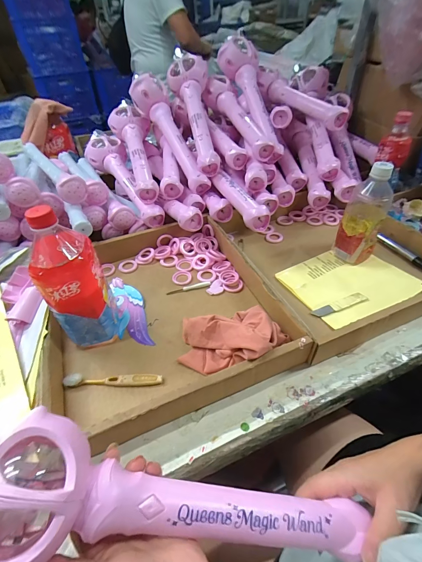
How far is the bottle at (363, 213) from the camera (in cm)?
52.7
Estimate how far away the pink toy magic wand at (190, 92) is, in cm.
66.2
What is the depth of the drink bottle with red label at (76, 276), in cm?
41.3
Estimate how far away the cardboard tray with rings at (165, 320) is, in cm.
48.5
